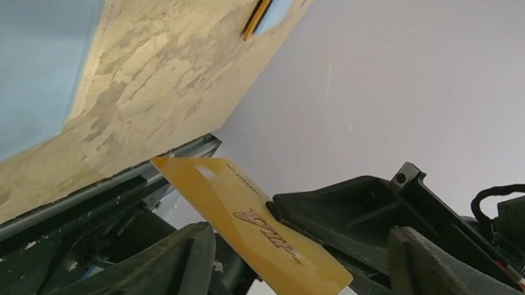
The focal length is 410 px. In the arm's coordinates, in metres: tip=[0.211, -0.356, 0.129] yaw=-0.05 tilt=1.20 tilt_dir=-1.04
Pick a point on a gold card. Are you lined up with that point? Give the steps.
Gold card: pixel (302, 272)
Spot straight below the gripper: (36, 51)
Error right in the image ≈ -0.014 m (measured in the arm's xy plane; from this camera angle, the point appears right of the landing spot)
Error up in the image ≈ -0.003 m
Image right, in the arm's axes = (cos(yaw), sin(yaw)) = (cos(-0.05), sin(-0.05)) = (0.999, -0.050)
Image up, in the arm's axes = (-sin(yaw), cos(yaw)) = (0.050, 0.999)
Move = error right * image right + error up * image up = -0.014 * (0.999, -0.050) + (-0.003) * (0.050, 0.999) = (-0.014, -0.002) m
Goal = tip + move = (0.211, -0.356) + (-0.014, -0.002) = (0.197, -0.358) m
Length of the move = sqrt((-0.014)^2 + (-0.002)^2) = 0.014 m
Lined up (within 0.02 m)? 0.014 < 0.02, so yes
